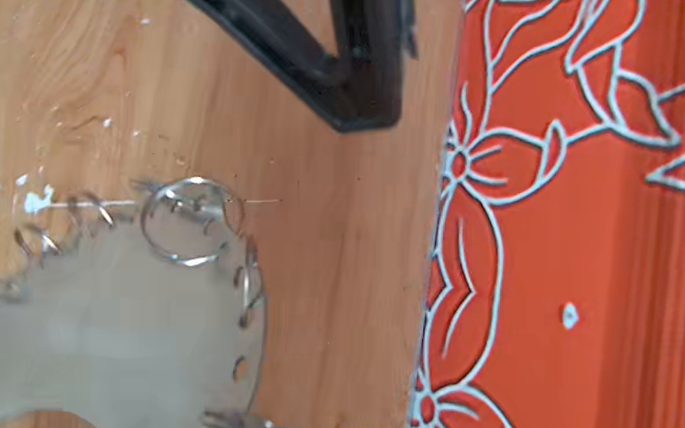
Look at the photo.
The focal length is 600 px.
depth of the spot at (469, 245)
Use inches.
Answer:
In camera coordinates, the spot at (469, 245) has a depth of 23.7 in.
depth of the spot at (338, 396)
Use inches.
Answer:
In camera coordinates, the spot at (338, 396) has a depth of 20.6 in.
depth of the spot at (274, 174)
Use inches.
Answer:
In camera coordinates, the spot at (274, 174) has a depth of 17.8 in.
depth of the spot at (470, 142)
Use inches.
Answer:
In camera coordinates, the spot at (470, 142) has a depth of 24.1 in.
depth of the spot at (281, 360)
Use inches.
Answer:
In camera coordinates, the spot at (281, 360) has a depth of 18.7 in.
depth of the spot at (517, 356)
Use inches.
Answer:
In camera coordinates, the spot at (517, 356) has a depth of 21.9 in.
